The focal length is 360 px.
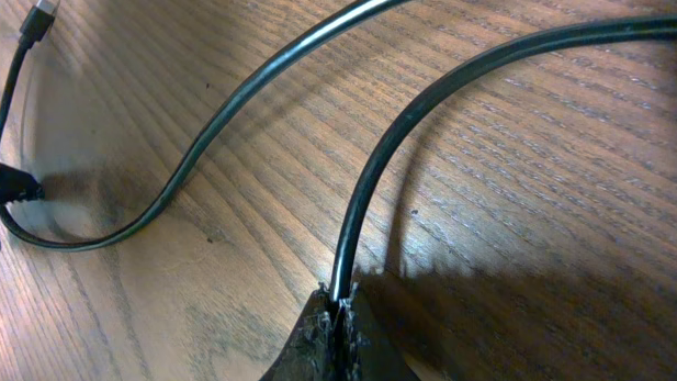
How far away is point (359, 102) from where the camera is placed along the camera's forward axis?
0.106m

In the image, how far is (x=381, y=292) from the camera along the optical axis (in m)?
0.095

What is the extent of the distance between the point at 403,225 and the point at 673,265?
54 mm

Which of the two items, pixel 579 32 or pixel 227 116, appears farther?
pixel 227 116

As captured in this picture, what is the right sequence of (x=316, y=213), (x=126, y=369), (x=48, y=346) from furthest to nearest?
(x=48, y=346), (x=126, y=369), (x=316, y=213)

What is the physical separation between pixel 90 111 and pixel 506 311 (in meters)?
0.206

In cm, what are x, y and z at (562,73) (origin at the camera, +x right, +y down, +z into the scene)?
(5.1, -2.7, 8.1)

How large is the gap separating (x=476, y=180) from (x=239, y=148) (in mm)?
80

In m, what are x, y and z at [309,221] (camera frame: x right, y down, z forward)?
(-0.009, 0.009, 0.109)

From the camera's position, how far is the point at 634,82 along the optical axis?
75 millimetres

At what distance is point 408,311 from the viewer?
0.092 meters

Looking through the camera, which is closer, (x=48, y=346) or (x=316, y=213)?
(x=316, y=213)

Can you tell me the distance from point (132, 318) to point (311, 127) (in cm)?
11.1

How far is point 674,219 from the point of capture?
70 mm

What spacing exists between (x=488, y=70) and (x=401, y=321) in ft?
0.218

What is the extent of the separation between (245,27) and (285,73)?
1.17 inches

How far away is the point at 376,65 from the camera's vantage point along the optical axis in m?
0.104

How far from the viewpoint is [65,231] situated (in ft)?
0.589

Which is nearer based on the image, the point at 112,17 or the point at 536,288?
the point at 536,288

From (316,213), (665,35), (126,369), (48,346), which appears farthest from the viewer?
(48,346)

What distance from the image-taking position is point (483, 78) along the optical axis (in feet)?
0.294

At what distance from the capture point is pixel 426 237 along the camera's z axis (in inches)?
3.61

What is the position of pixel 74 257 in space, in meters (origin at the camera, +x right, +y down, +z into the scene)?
(-0.131, 0.033, 0.172)
